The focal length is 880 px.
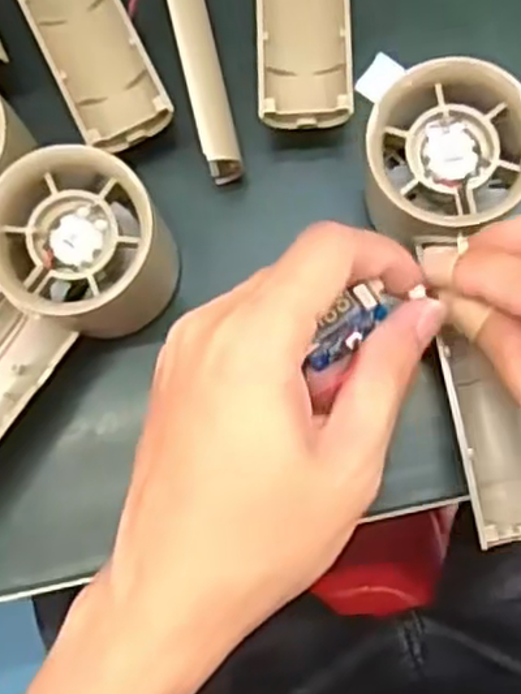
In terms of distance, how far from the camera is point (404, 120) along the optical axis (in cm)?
29.4

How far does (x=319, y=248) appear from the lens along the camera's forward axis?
242 millimetres

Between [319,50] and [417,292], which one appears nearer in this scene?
[417,292]

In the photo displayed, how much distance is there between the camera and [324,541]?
24.2cm

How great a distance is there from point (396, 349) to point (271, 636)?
11.68 inches

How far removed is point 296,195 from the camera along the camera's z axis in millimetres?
356

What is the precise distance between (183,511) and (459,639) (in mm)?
308

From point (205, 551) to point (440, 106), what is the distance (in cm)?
16.3

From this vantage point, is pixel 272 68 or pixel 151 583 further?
pixel 272 68

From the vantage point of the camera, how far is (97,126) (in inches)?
12.67

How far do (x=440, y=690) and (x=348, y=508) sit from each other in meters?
0.284

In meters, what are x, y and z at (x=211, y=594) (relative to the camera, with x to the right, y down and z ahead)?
(-0.013, 0.066, 0.234)

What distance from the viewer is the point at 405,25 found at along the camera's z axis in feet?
1.146

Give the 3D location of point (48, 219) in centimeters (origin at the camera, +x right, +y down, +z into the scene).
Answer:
(-7.1, -4.3, 30.1)

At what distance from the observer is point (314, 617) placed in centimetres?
51.8

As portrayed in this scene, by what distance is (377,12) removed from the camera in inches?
13.75

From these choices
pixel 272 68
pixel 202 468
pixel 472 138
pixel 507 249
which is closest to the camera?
pixel 202 468

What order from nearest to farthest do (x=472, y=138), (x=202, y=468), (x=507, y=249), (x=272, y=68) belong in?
(x=202, y=468) → (x=507, y=249) → (x=472, y=138) → (x=272, y=68)

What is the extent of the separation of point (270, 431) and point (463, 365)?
0.326ft

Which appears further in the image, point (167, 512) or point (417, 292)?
point (417, 292)

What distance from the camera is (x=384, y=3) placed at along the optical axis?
349mm

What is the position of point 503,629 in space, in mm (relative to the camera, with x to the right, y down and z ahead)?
(137, 160, 490)

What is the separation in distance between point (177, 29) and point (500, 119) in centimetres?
11.9
